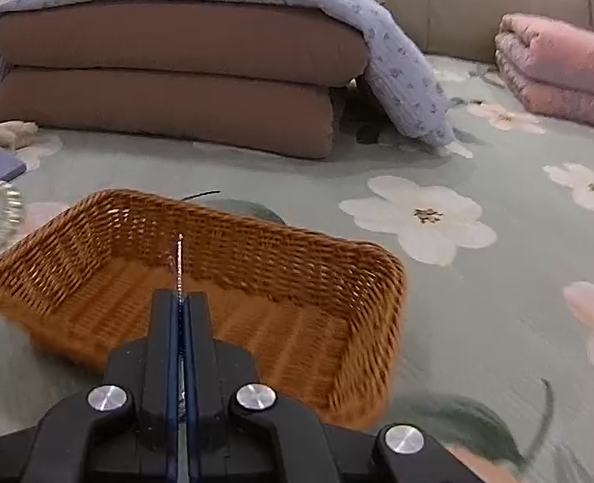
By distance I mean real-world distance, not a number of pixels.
direct distance the point at (246, 272)–the point at (447, 372): 19.2cm.
direct distance the point at (285, 275)–the point at (136, 21): 48.7cm.
direct distance the point at (82, 25)–the point at (448, 53): 131.2cm.
depth order the point at (285, 275) vs the point at (448, 53) - farther: The point at (448, 53).
greater camera distance (the point at (246, 272), the point at (82, 25)): The point at (82, 25).
the point at (136, 21) observed depth: 63.7cm.
